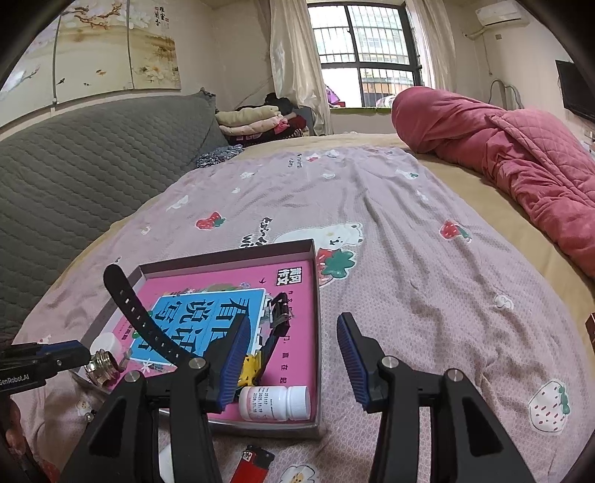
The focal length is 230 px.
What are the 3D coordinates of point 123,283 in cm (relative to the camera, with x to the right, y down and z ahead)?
(-11.1, 1.5, 11.6)

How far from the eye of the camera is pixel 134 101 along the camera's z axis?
75.9 cm

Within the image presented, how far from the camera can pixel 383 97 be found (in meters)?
2.62

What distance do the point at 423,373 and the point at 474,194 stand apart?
23.07 inches

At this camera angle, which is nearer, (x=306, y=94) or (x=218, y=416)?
(x=218, y=416)

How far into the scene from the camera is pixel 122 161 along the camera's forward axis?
0.72 m

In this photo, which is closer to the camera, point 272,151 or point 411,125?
point 411,125

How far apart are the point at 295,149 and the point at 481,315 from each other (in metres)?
1.19

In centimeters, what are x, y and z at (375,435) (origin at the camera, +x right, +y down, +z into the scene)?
(5.8, 12.6, 12.0)

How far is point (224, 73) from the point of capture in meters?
1.95

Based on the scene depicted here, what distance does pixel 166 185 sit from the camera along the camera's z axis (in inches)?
39.42

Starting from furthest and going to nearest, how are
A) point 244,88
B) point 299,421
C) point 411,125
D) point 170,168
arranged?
point 244,88
point 170,168
point 411,125
point 299,421

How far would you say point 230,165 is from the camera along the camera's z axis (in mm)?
934

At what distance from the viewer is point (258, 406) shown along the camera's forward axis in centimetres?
12.7

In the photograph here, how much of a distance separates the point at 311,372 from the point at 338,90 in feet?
11.73

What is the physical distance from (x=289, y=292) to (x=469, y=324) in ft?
0.66

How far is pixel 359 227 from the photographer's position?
14.57 inches

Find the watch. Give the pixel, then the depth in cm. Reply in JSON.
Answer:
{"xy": [156, 327], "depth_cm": 14.2}
